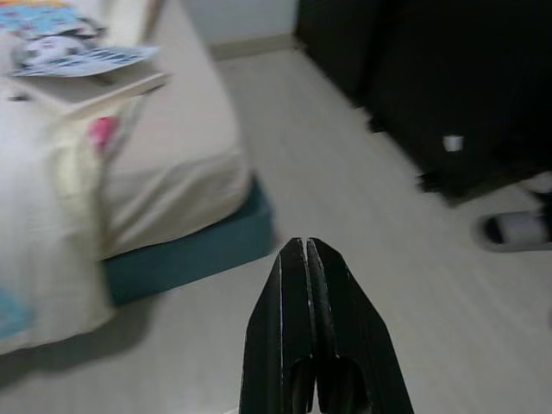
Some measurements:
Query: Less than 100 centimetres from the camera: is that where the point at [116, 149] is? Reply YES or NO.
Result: YES
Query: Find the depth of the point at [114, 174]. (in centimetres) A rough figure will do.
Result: 51 centimetres
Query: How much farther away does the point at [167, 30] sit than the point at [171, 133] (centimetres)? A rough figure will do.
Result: 21 centimetres
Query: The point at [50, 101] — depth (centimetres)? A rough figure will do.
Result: 53 centimetres
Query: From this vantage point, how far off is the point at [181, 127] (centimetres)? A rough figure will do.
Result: 58 centimetres
